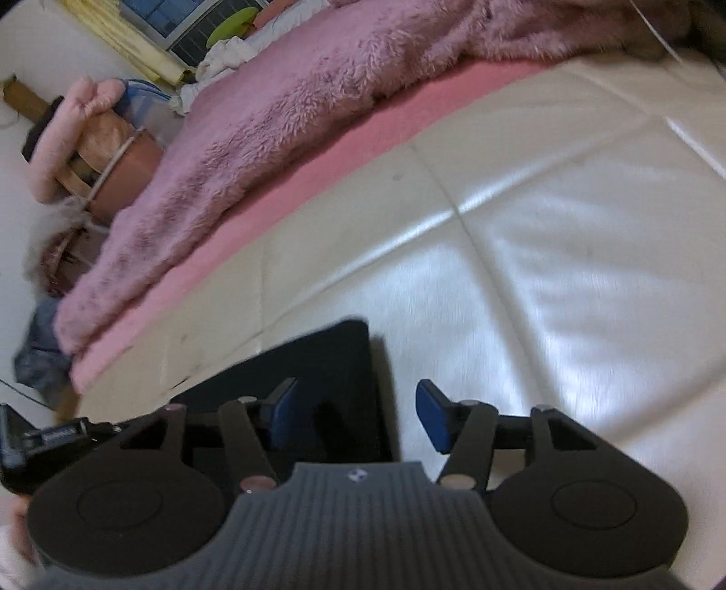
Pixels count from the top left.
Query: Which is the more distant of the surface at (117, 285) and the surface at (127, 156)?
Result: The surface at (127, 156)
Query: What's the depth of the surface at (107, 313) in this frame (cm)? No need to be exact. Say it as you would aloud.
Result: Fifty-six centimetres
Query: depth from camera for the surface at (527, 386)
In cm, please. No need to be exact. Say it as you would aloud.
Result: Fifteen centimetres
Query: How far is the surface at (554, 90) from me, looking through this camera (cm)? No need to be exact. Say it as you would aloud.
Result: Twenty-three centimetres
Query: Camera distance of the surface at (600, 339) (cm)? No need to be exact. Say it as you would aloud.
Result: Fourteen centimetres
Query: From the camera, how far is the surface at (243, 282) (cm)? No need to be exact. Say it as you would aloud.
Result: Thirty-six centimetres
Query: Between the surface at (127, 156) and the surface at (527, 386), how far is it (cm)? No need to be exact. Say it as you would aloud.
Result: Two hundred fourteen centimetres
